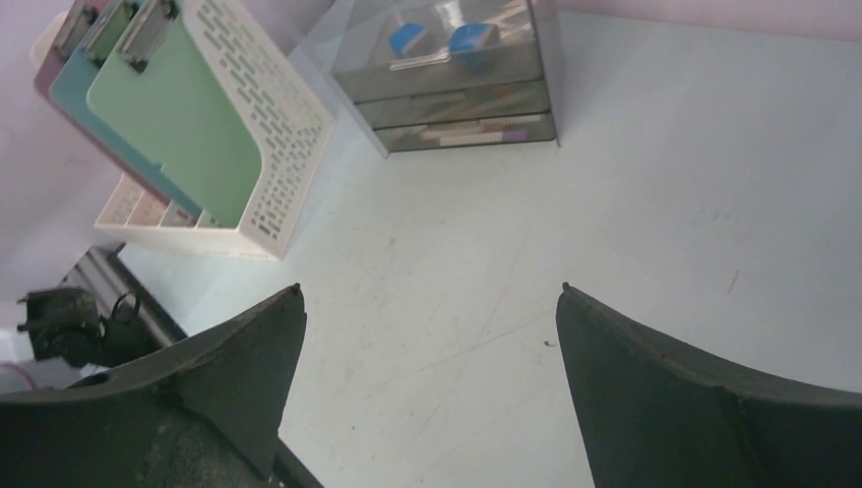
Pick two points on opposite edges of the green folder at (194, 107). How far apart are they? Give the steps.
Actual span ≈ 21.9 cm
Opposite edges: (121, 42), (260, 165)
Apparent span = sqrt((260 - 121)^2 + (165 - 42)^2) = 186 px
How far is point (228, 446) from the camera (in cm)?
9.2
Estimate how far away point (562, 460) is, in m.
0.390
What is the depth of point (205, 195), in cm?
55.7
